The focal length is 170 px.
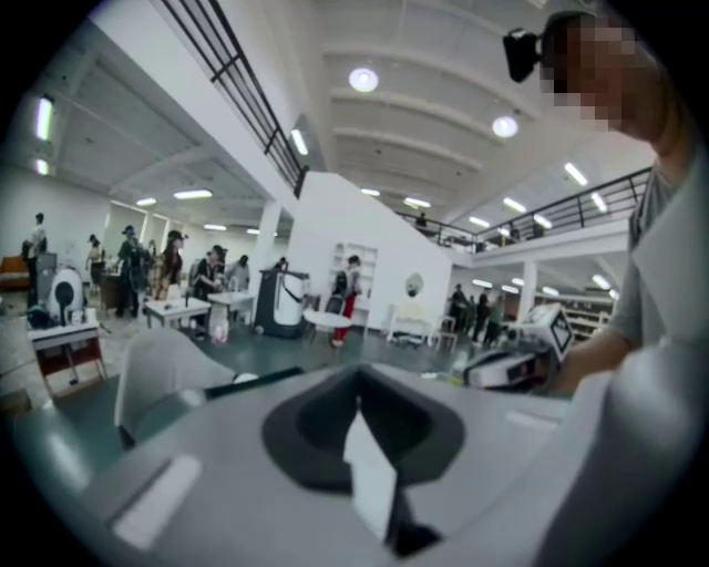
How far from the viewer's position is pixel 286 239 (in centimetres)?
574.5

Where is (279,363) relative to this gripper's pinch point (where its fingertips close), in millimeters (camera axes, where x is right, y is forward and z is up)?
(-888, 1617, -865)

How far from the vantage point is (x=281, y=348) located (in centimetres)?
209.7

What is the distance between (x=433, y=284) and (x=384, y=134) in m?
4.986

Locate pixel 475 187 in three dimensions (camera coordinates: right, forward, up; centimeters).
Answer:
(437.3, 481.9, 354.4)

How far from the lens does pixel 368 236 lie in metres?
3.548

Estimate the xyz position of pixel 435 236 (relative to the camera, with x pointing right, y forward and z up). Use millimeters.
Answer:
(2872, 5546, 1732)

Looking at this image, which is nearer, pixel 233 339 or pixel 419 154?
pixel 233 339

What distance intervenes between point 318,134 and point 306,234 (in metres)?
2.895

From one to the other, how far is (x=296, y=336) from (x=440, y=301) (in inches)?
125.87

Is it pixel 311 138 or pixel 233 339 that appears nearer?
pixel 233 339

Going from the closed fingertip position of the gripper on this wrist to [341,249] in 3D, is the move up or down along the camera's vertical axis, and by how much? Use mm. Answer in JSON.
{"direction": "up", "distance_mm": 801}

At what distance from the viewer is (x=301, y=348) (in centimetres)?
224.7

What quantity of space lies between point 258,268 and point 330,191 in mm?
2368

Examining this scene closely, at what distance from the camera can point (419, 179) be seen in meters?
5.974

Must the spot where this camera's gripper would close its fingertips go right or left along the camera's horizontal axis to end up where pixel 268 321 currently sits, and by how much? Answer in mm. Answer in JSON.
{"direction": "left", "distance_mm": 1321}

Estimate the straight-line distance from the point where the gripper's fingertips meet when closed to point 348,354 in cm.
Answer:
245.5

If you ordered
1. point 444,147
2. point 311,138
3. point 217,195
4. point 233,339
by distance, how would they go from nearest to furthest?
point 233,339
point 217,195
point 311,138
point 444,147

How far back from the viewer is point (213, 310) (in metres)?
2.125

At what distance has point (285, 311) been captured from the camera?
2.364 meters

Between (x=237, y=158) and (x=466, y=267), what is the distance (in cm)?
628.1

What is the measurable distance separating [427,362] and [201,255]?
26.428 ft

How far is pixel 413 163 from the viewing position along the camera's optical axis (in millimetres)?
5157

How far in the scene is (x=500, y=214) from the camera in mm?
5794

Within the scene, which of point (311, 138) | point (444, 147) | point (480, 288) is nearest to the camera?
point (311, 138)

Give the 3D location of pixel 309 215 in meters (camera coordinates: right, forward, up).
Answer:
(-1.052, 3.565, 1.576)

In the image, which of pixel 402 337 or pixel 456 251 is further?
pixel 456 251
